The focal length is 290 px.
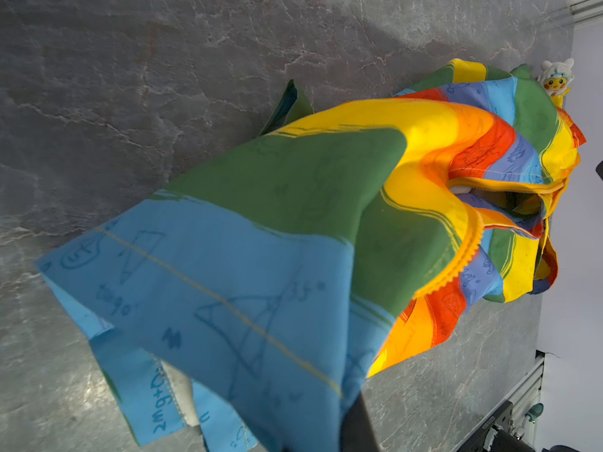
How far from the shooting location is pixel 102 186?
152 millimetres

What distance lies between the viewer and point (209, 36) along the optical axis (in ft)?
0.55

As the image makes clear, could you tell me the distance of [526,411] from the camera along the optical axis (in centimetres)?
61.7

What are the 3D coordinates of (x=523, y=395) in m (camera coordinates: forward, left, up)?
(0.592, -0.466, -0.332)

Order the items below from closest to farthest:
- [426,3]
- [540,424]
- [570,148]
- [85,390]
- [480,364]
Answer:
[85,390] → [426,3] → [570,148] → [480,364] → [540,424]

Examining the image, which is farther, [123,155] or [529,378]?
[529,378]

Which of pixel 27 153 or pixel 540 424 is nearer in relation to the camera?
pixel 27 153

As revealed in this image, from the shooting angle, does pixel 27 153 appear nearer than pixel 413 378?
Yes

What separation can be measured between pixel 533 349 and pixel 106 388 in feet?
2.50

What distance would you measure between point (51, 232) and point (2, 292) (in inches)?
1.13

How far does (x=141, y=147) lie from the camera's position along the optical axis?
0.16 meters

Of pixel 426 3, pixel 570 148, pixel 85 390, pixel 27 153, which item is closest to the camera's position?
pixel 27 153

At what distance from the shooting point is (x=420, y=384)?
347 millimetres

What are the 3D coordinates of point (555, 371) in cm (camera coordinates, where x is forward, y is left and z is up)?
(64.5, -58.8, -31.4)

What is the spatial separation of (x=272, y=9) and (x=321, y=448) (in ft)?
0.71

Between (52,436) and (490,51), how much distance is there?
1.697ft

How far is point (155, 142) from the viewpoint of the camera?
0.16 m

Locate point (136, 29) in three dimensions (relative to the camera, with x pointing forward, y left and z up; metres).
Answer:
(0.150, 0.083, 0.093)

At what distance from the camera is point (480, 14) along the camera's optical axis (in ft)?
1.08

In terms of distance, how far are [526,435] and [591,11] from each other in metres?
0.86

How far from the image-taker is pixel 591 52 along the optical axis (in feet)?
1.80

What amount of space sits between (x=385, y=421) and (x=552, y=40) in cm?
64.1

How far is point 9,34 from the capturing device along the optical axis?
0.417 ft
